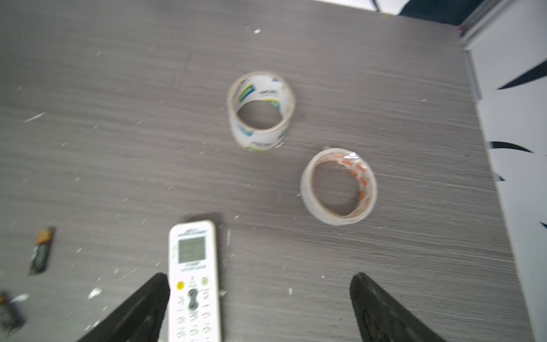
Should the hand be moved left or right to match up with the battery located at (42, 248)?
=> Left
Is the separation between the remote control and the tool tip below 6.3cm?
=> No
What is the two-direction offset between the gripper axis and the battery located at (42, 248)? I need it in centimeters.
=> Left 24.9cm and down 8.4cm
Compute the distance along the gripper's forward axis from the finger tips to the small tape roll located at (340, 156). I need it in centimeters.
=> 17.5cm
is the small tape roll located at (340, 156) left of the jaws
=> No
